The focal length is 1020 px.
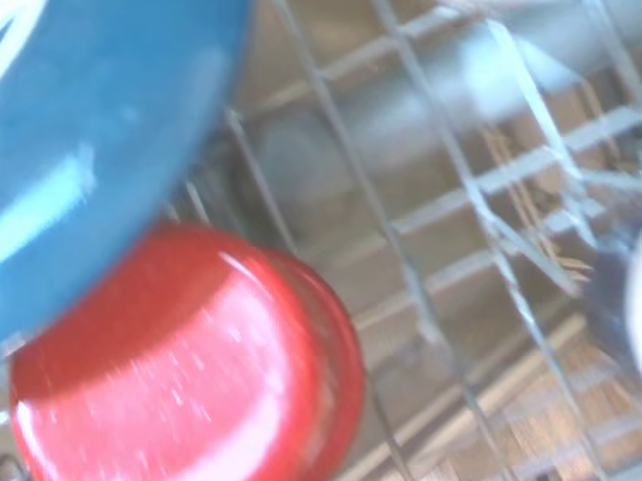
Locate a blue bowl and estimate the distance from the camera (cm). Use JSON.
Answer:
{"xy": [21, 115], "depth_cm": 24.6}

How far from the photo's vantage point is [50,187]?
0.783ft

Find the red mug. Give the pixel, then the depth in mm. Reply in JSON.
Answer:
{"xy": [180, 399], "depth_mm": 268}

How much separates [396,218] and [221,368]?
124mm

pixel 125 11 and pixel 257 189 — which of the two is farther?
pixel 257 189

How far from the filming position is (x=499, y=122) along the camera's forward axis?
36.3cm

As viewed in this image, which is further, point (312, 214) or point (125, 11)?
point (312, 214)

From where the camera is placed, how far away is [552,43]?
1.151ft

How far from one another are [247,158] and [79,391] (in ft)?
0.389

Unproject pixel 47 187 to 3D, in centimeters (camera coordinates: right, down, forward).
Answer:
(-6.2, -1.2, 23.9)

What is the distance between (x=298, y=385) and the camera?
266mm

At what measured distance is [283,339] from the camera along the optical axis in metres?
0.267

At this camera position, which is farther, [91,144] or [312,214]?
[312,214]

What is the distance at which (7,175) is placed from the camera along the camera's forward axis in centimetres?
24.1

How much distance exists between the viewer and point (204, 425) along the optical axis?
266 millimetres

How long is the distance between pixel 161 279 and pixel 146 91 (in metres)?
0.054

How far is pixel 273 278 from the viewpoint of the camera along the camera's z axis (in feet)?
0.890

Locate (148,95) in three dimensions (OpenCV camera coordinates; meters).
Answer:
(-0.041, -0.034, 0.246)
